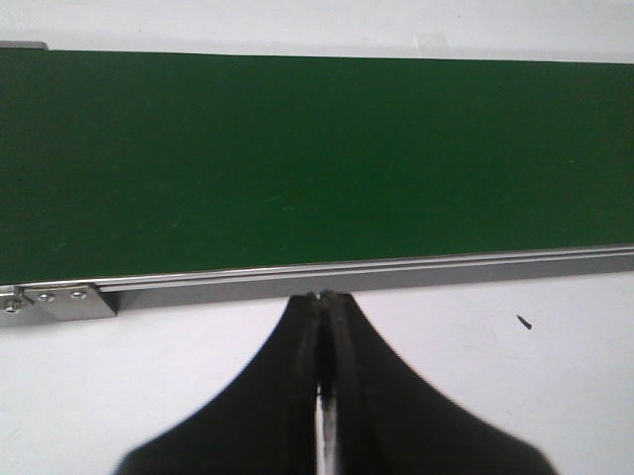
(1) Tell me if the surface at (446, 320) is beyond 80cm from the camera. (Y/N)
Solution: N
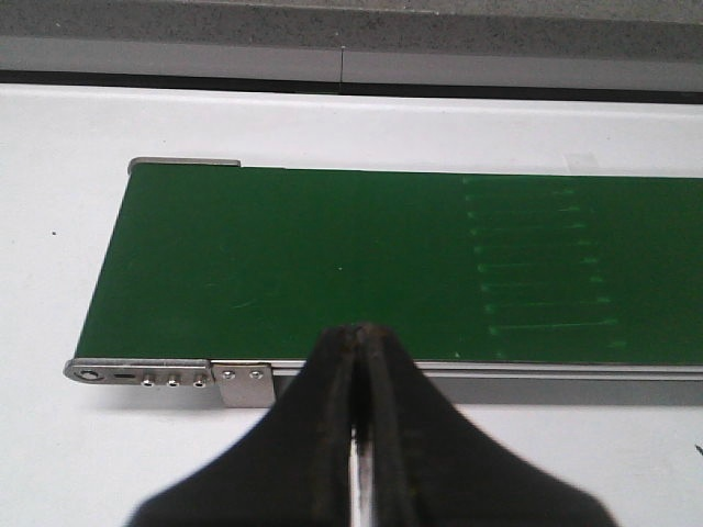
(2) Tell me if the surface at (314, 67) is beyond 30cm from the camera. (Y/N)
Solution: Y
